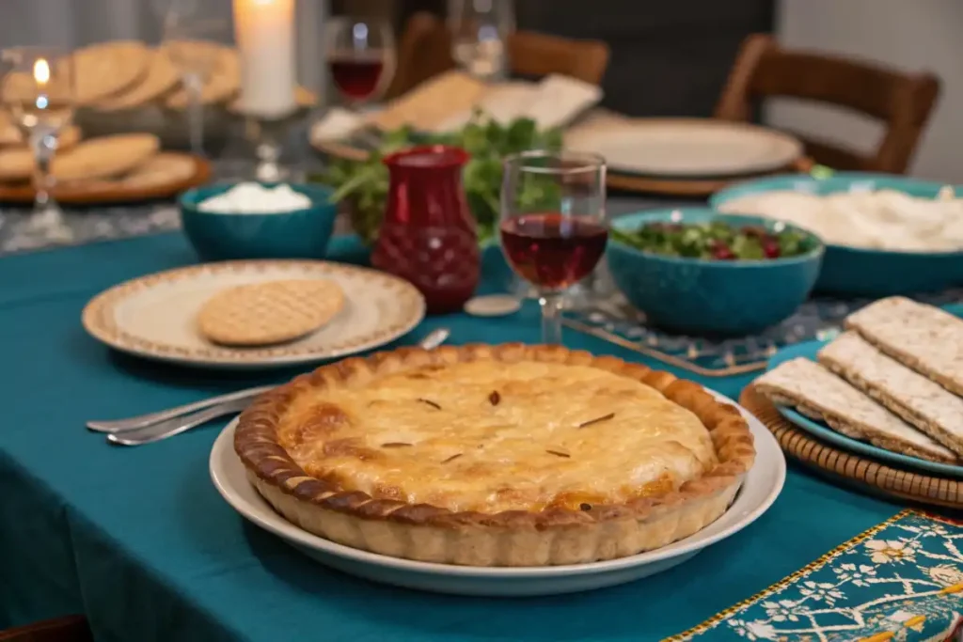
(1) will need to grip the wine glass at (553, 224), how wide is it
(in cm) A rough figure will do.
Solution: Probably around 7 centimetres.
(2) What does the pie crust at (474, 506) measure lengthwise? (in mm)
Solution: About 264 millimetres.
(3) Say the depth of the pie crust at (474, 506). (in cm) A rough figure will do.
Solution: Its depth is about 89 centimetres.
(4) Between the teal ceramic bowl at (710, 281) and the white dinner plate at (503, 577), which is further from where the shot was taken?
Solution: The teal ceramic bowl.
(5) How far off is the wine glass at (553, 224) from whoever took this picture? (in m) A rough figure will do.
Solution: The wine glass at (553, 224) sits about 1.14 metres away.
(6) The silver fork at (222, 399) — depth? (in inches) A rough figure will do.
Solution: About 43 inches from the camera.
